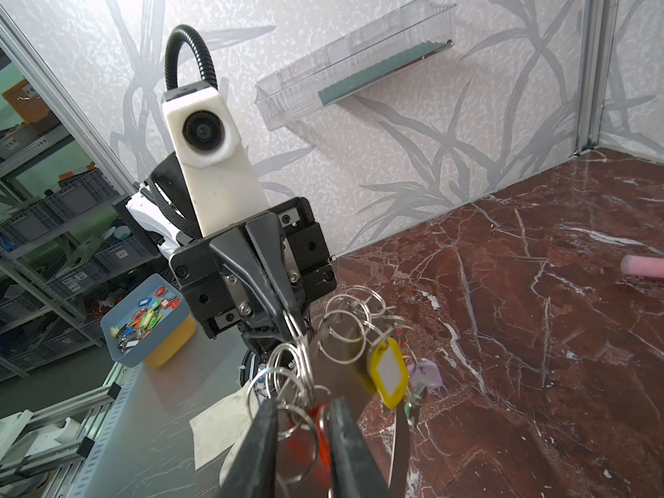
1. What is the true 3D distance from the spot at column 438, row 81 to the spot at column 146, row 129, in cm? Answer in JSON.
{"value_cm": 64.7}
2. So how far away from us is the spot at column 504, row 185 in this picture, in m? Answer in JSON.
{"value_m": 0.784}
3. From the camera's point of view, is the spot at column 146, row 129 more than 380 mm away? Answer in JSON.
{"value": true}
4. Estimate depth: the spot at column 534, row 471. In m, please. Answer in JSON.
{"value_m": 0.325}
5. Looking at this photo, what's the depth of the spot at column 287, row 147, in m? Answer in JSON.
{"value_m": 0.657}
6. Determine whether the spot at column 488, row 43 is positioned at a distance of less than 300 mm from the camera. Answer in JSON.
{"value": false}
